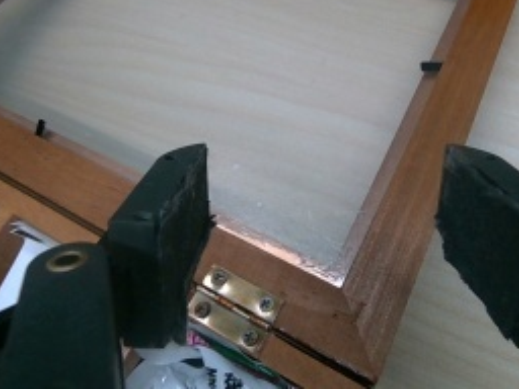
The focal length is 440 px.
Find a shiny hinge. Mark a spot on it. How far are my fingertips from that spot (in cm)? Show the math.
Where the fingertips would meet: at (321, 179), depth ≈ 11.2 cm
Shiny hinge: at (232, 308), depth ≈ 12.1 cm
Forward = object depth - fingertip depth = 12.1 - 11.2 = 0.9 cm
Right of the fingertips ≈ -2.4 cm
Down from the fingertips ≈ 3.6 cm
Straight-line distance = √(forward² + right² + down²) = √(0.9² + (-2.4)² + 3.6²) = 4.4 cm
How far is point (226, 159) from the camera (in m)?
0.199
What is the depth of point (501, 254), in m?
0.077
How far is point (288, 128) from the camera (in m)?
0.200
